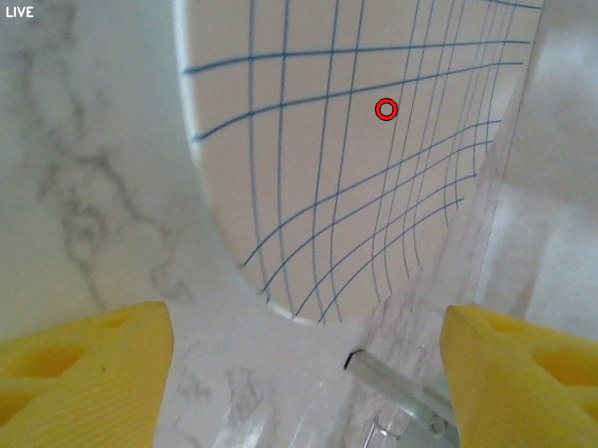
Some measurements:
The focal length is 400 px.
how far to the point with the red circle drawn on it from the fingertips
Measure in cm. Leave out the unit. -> 9.5
